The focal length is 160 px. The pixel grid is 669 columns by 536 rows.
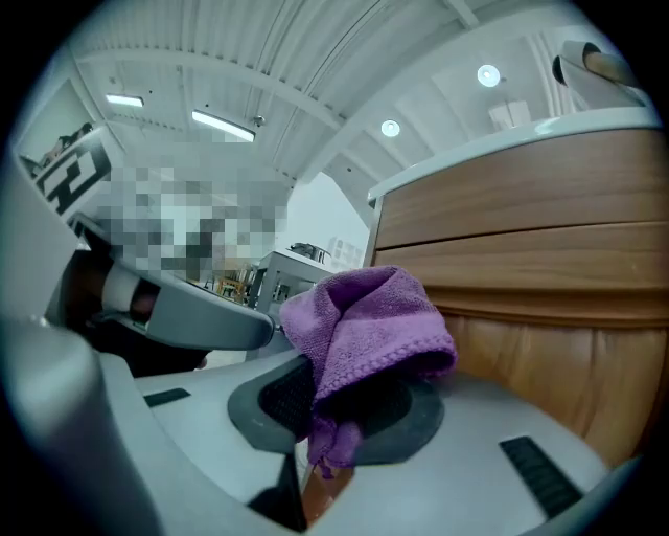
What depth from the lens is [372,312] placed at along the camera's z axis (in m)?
0.091

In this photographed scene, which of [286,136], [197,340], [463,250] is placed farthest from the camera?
[286,136]

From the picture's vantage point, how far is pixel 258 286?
4.119 feet

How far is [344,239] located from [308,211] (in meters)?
1.275

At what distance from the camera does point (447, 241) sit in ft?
0.331

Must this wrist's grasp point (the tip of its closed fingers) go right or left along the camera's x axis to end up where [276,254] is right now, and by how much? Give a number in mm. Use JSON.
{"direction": "left", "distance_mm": 300}

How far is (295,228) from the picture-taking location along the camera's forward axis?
3.176 metres

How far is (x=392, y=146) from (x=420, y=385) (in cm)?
528.9

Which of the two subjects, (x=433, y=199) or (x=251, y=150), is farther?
(x=251, y=150)

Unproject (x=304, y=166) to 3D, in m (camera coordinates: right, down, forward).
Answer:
(-0.636, -2.013, 2.728)

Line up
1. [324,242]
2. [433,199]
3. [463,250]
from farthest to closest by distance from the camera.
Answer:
[324,242], [433,199], [463,250]

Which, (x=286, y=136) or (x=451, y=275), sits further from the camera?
(x=286, y=136)

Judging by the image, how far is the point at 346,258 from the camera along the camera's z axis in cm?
428.2

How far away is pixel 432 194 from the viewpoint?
120mm

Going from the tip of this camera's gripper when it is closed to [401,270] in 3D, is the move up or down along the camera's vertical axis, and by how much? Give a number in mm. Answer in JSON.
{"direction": "up", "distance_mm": 53}

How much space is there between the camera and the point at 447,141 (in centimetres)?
300.1

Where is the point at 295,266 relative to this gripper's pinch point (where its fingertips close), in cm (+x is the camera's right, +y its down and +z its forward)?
(-21.5, -7.3, 70.9)

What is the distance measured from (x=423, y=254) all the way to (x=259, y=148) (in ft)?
11.638

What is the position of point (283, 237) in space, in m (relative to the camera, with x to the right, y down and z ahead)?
(-1.047, -0.649, 2.965)

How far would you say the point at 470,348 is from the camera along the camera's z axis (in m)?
0.074

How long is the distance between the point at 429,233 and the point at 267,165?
3.882 meters

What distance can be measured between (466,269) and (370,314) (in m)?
0.069

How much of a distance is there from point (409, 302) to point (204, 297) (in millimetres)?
112

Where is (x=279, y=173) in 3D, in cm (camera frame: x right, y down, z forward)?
(-127.5, -214.4, 305.8)

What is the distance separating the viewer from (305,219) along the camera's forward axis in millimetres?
3381

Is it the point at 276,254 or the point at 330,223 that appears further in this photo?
the point at 330,223

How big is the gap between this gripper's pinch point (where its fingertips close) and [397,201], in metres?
0.152
